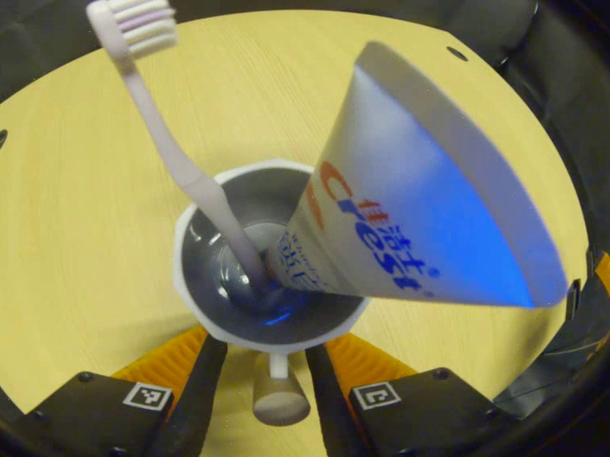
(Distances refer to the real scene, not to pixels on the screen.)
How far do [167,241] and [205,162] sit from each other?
0.079 metres

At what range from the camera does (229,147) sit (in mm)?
196

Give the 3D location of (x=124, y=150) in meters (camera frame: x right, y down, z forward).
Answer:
(-0.159, -0.080, 0.178)

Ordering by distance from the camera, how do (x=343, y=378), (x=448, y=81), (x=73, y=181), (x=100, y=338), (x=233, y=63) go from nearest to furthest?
(x=343, y=378) < (x=100, y=338) < (x=73, y=181) < (x=233, y=63) < (x=448, y=81)

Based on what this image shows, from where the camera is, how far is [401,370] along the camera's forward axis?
8.9 centimetres

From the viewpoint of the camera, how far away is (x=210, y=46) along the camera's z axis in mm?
228

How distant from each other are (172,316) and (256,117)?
7.93 inches

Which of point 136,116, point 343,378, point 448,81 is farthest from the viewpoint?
point 448,81

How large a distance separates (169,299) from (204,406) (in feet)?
0.373

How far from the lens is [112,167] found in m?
0.173

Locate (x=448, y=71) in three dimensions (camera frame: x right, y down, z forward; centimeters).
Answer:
(25.3, -27.8, 29.4)

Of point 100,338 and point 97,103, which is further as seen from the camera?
point 97,103

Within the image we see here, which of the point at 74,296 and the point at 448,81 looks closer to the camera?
the point at 74,296

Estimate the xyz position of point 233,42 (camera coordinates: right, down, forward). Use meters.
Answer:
(-0.078, -0.271, 0.235)

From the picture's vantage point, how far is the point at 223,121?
0.662 ft

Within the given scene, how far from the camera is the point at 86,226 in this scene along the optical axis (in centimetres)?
15.6

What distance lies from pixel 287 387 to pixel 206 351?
0.144 feet

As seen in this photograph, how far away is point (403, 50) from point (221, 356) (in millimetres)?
470

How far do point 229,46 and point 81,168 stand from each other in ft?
0.786

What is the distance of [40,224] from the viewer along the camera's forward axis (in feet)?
0.471

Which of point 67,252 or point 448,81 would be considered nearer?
point 67,252

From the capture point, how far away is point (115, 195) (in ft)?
0.551

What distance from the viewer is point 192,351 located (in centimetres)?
10.2
